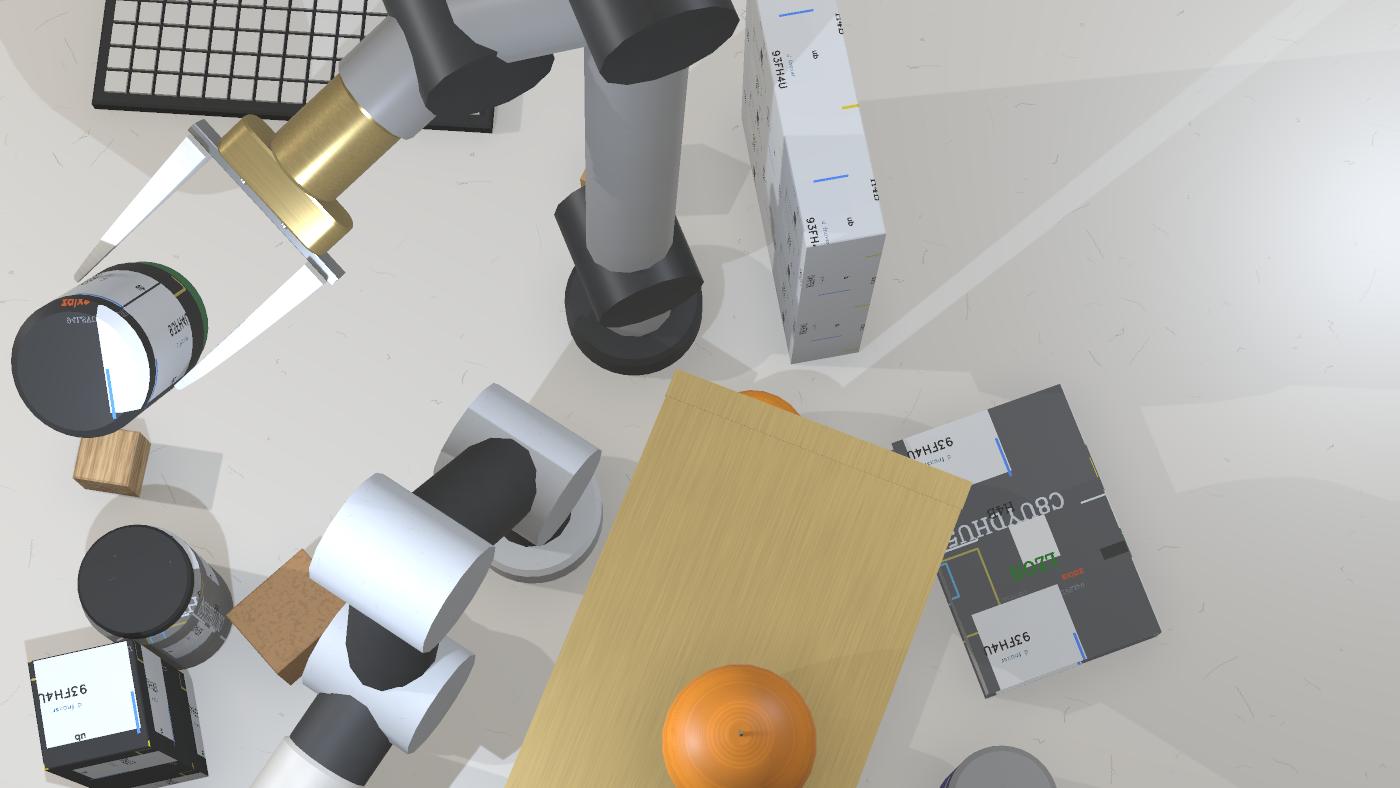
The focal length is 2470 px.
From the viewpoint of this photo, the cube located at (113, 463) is 1.76 m away.
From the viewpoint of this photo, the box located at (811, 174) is 1.56 m away.
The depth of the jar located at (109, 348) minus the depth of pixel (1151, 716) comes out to -0.36 m.
